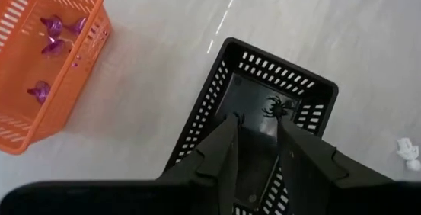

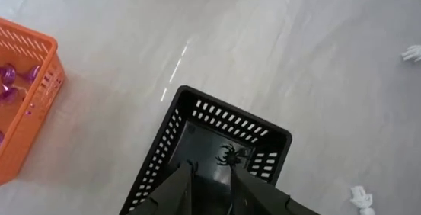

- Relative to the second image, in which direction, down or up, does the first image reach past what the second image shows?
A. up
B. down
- B.
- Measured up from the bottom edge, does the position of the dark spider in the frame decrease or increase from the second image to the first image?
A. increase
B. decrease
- A.
